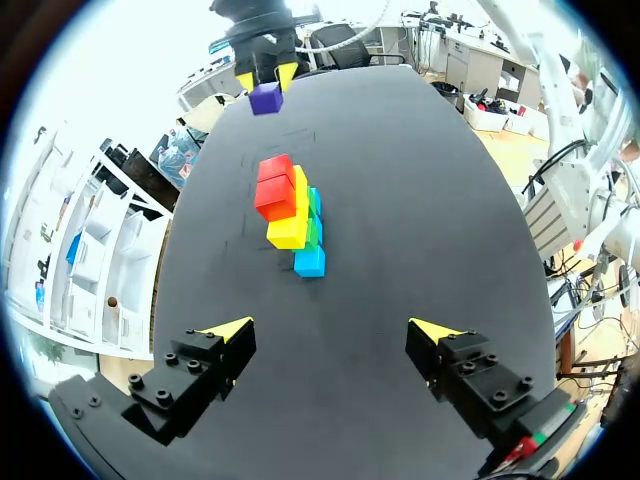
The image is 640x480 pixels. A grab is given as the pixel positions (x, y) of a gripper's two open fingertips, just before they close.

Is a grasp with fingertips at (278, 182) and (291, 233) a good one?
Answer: No

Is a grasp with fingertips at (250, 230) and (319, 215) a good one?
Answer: Yes

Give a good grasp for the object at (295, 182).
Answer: [[252, 206], [319, 192]]

